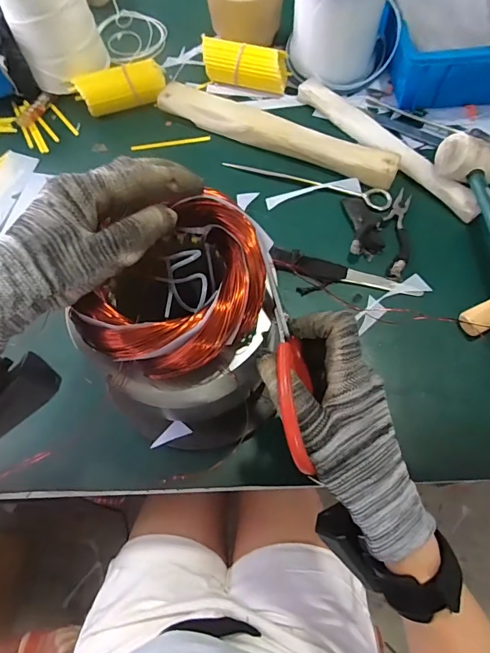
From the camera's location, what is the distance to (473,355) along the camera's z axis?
43.4cm

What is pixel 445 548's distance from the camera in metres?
0.271

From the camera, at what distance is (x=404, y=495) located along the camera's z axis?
25.9cm

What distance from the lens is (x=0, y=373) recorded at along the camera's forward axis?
0.896 feet

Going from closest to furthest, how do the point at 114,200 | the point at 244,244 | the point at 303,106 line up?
the point at 114,200 → the point at 244,244 → the point at 303,106

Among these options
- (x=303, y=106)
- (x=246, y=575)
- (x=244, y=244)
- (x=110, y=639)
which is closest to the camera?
(x=244, y=244)

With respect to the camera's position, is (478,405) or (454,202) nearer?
(478,405)

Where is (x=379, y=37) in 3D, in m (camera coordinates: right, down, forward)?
(0.198, -0.424, 0.613)

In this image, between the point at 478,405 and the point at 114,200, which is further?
the point at 478,405

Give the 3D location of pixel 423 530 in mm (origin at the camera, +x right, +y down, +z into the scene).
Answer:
(109, 125, 255)

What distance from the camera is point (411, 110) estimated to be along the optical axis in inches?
22.52

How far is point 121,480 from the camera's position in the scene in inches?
15.74

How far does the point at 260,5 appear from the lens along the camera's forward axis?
58.0cm

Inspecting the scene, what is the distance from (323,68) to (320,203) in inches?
8.79

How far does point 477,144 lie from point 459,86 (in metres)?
0.139

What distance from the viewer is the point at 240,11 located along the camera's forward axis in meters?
0.587

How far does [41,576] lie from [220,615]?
70.3 centimetres

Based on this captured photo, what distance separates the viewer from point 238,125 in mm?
545

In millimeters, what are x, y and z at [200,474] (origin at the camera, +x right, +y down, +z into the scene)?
(-43, 141, 399)

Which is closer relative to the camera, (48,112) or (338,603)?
(338,603)

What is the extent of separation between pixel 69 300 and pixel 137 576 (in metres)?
0.417

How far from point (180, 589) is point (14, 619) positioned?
674 millimetres

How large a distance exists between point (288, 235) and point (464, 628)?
39.6 cm
